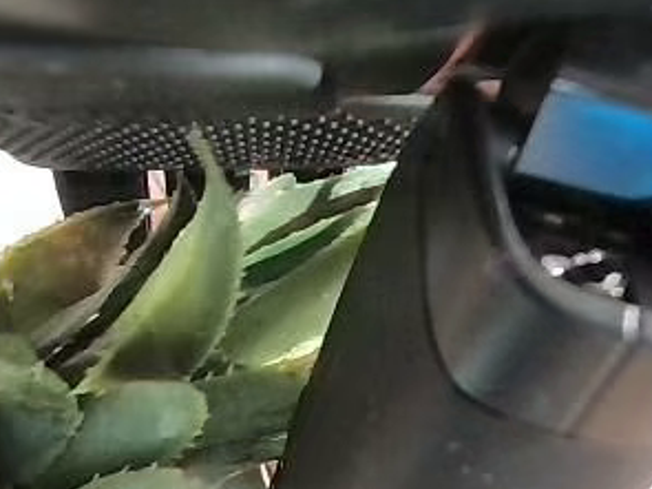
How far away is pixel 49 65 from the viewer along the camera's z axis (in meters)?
0.054

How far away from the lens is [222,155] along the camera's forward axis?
0.085 m

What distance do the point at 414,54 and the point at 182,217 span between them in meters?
0.044

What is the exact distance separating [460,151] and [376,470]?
32 mm

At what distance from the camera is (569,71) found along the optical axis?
56mm

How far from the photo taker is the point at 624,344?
53mm

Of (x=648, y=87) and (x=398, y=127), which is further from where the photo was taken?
(x=398, y=127)

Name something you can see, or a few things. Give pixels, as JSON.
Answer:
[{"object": "leaves", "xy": [118, 401]}]

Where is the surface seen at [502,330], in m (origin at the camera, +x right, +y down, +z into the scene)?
(0.014, 0.007, 0.054)

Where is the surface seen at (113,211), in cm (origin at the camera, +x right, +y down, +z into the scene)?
(-3.2, -0.5, 10.2)

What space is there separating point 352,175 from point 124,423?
5.0cm

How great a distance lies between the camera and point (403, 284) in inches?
2.52

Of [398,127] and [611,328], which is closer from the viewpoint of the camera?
[611,328]

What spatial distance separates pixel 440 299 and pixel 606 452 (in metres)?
0.019

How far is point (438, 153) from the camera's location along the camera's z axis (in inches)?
2.49

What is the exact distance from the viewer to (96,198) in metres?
0.109

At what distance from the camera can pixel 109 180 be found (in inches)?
4.04
